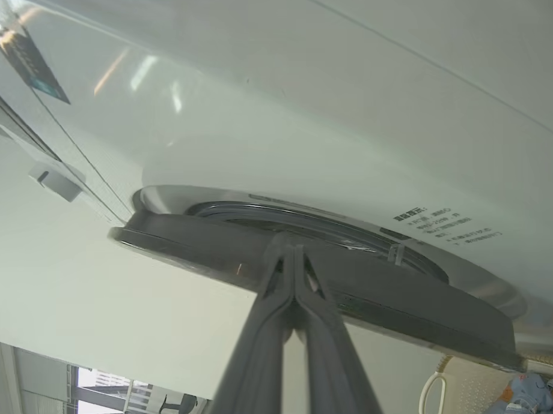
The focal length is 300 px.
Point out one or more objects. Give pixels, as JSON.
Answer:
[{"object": "door", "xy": [413, 302]}]

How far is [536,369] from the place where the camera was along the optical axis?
407 mm

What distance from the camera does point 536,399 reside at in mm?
428

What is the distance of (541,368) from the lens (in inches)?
15.36

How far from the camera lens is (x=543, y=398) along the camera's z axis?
425mm

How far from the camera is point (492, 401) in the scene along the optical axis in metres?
0.448
